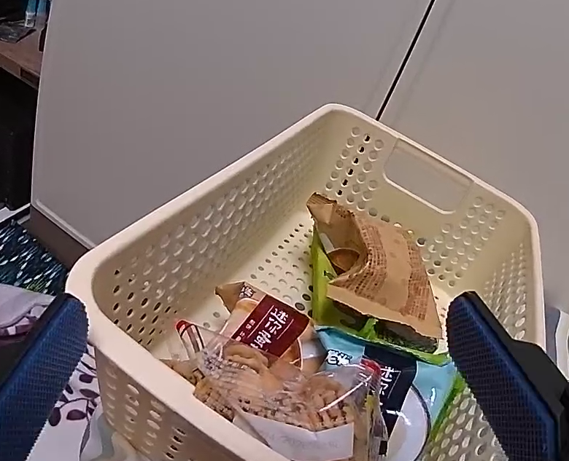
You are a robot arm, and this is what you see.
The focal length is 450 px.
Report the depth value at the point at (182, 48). 452 mm
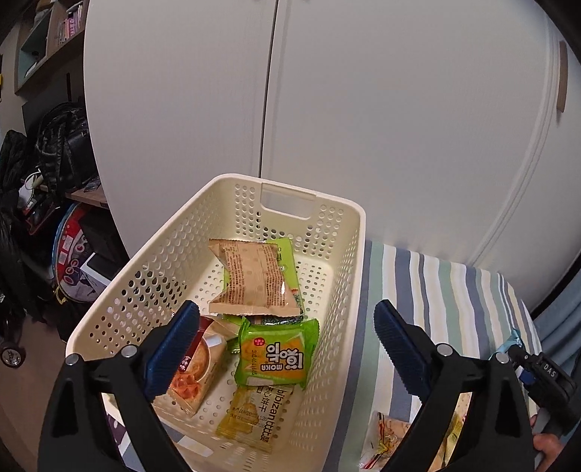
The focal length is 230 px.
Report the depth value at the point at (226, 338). 188 mm
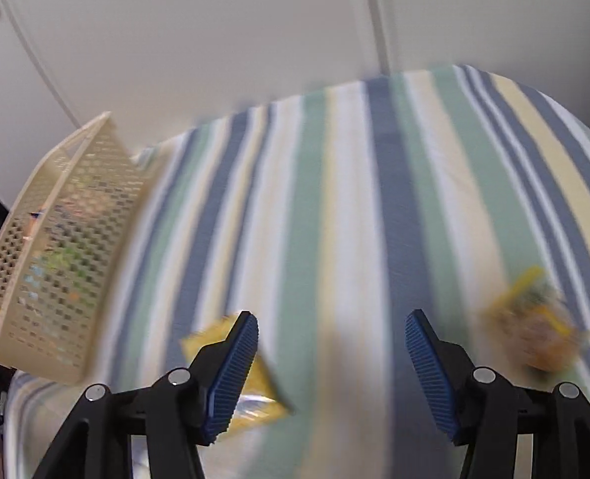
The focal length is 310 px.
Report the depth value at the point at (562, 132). 199 mm
